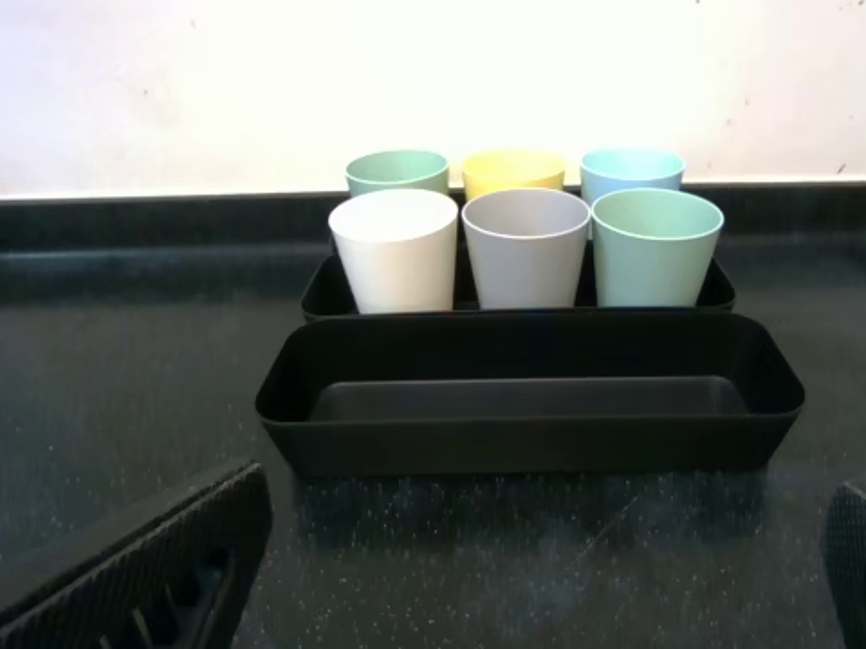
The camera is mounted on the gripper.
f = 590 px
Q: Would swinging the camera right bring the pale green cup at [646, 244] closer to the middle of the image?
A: yes
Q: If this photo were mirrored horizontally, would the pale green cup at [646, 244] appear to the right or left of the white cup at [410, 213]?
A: left
